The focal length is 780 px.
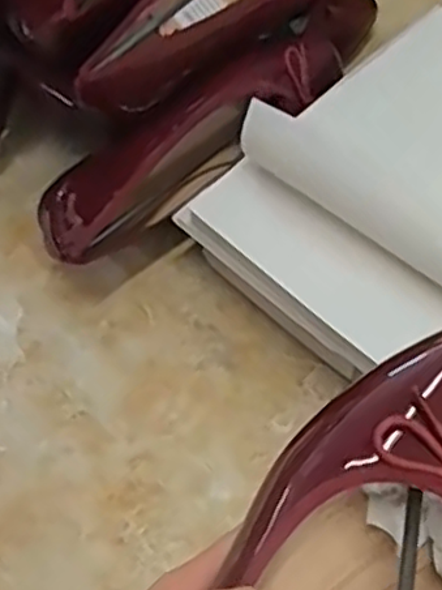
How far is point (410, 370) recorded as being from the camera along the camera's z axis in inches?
11.30

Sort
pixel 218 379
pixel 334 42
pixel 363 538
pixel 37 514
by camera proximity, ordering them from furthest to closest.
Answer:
pixel 334 42 > pixel 218 379 > pixel 37 514 > pixel 363 538

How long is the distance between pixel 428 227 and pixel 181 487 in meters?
0.22

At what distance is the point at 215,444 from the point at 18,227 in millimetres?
214

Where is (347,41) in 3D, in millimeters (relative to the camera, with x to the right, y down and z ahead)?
(97, -191, 618)

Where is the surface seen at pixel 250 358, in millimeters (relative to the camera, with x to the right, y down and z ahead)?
(20, 42, 511)

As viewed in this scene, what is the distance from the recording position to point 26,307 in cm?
53.4

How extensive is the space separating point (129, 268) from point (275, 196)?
0.391 feet

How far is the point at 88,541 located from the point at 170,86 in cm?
28.6

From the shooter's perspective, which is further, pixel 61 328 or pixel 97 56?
pixel 61 328

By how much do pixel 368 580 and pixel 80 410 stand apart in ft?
0.79

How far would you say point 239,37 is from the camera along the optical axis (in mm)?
527

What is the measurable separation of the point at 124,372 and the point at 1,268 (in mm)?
121

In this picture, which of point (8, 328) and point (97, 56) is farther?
point (8, 328)

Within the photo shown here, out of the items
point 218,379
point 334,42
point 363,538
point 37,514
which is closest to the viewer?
point 363,538

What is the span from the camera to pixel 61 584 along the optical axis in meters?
0.43

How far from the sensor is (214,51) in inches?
20.62

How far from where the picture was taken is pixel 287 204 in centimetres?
49.3

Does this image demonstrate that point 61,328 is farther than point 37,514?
Yes

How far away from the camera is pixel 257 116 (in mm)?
457

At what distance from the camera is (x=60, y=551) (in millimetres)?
437

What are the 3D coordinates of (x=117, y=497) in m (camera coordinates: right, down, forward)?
(-0.061, 0.120, 0.454)

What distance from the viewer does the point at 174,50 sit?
1.642 feet
